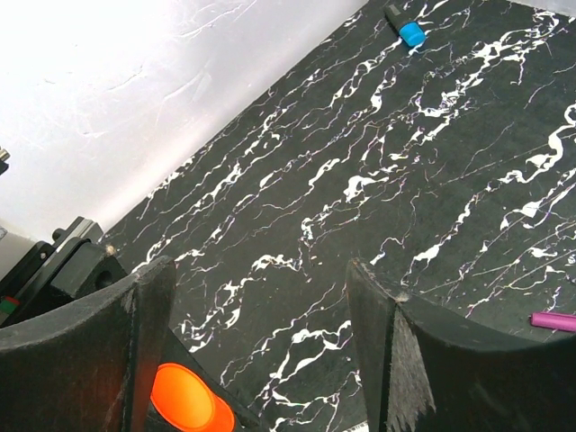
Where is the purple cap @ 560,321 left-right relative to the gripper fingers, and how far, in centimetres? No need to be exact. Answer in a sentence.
The horizontal offset in the image from the tool tip to the purple cap @ 560,321 is 25cm right.

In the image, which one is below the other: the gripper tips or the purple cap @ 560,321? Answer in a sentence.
The purple cap @ 560,321 appears below the gripper tips in the image.

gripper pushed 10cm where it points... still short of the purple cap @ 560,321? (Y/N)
N

